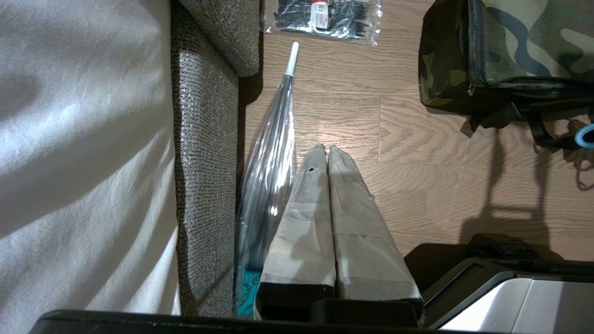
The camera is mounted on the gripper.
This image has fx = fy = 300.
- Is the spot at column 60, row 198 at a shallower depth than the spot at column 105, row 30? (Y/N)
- Y
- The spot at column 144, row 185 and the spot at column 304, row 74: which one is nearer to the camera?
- The spot at column 144, row 185.
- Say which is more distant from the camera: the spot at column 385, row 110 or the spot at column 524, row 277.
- The spot at column 385, row 110 is further away.
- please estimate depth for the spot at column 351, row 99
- Depth: 0.603m.
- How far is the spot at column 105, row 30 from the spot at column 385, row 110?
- 0.519m
